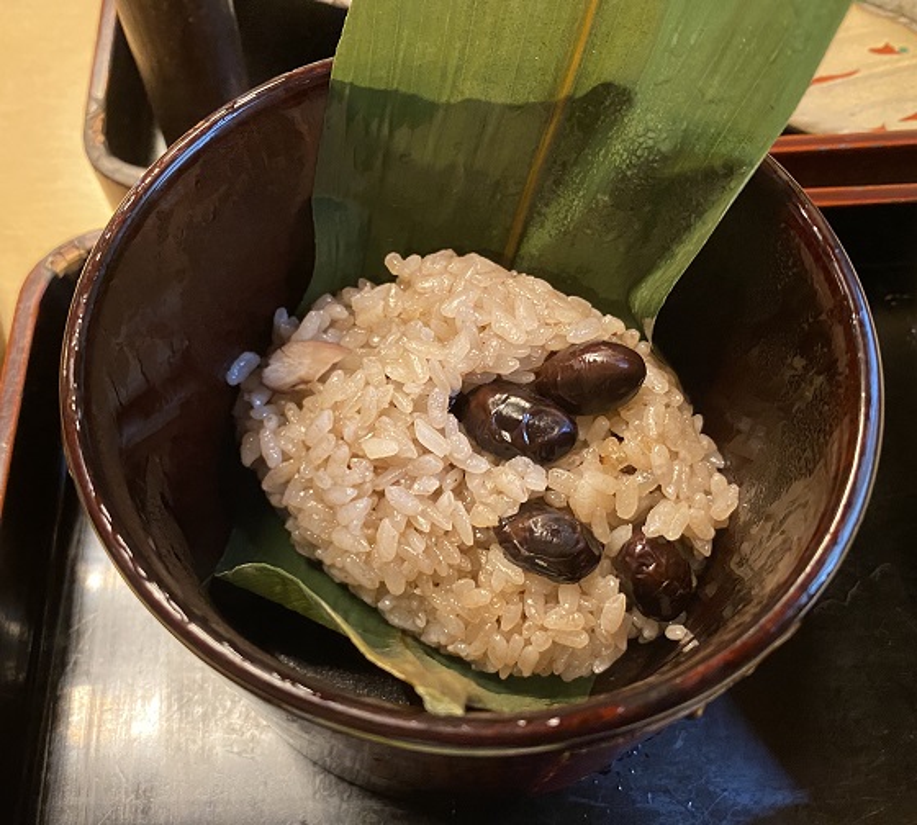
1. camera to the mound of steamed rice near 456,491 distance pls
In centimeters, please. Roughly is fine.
~22 centimeters.
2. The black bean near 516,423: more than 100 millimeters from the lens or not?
Yes.
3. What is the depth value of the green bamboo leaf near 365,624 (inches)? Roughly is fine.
~9 inches.
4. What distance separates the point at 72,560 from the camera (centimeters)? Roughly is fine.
~25 centimeters.
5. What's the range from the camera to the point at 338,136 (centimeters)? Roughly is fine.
~23 centimeters.
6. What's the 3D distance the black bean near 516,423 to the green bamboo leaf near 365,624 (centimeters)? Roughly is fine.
~4 centimeters.
